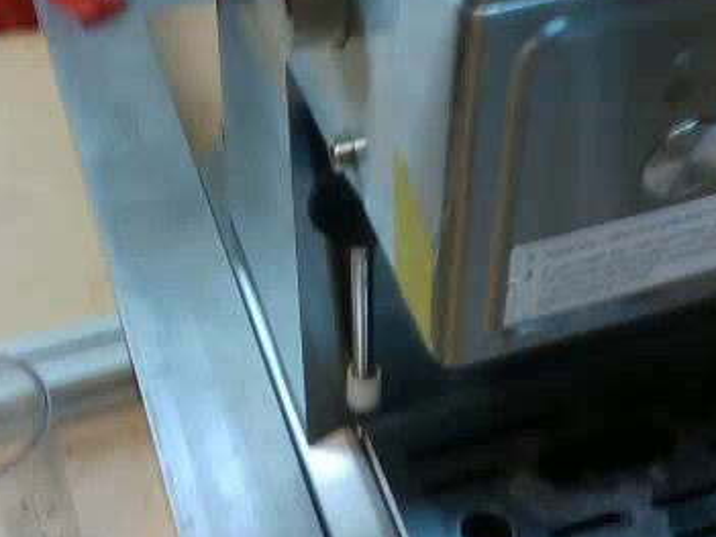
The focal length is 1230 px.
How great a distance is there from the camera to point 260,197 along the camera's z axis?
1.495 feet

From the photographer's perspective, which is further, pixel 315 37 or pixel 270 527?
pixel 270 527

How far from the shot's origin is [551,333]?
0.897ft

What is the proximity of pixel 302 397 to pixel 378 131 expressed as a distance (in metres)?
0.204

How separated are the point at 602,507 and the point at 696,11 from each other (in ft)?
0.883

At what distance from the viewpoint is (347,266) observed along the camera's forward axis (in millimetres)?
402

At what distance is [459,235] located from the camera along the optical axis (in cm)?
24.2

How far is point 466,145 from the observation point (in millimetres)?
223

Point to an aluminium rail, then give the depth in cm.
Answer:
(198, 462), 46.8 cm

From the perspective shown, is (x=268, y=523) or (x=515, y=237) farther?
(x=268, y=523)

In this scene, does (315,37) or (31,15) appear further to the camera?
(31,15)

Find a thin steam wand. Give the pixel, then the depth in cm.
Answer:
(353, 288), 40.7 cm

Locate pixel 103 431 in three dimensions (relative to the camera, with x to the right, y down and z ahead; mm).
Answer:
(-112, 72, 540)

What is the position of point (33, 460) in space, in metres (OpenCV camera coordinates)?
(-0.106, 0.063, 0.402)

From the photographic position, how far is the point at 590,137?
0.229 metres

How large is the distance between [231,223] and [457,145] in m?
0.338

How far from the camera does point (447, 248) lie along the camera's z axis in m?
0.246

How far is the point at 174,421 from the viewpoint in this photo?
48.1cm

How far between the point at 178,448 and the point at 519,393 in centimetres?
13.4

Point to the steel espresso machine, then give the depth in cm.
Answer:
[649, 115], 23.0 cm
